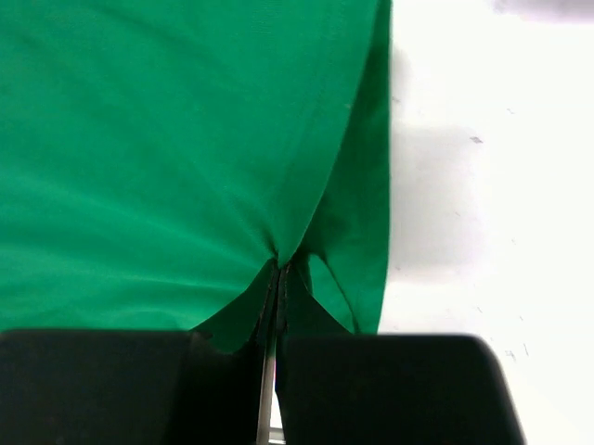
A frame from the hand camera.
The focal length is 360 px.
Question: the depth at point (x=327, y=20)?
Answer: 18 centimeters

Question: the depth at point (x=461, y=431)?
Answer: 3 centimeters

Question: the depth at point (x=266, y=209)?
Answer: 22 centimeters

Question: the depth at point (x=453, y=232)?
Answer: 24 centimeters

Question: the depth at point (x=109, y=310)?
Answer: 28 centimeters

